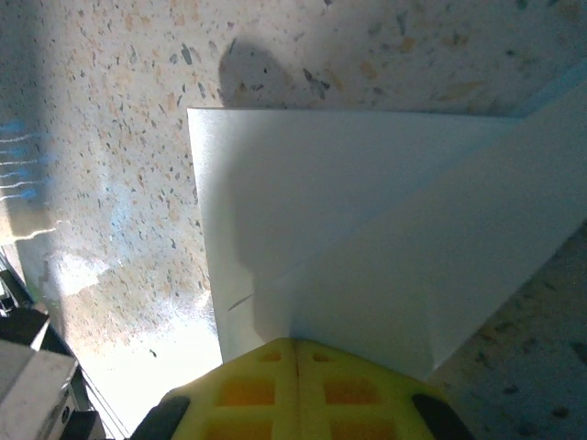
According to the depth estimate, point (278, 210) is 81 mm from the camera.
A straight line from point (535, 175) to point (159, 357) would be 166 mm long.
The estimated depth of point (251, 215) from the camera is 87 mm.
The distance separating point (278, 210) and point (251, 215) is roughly 10 mm.
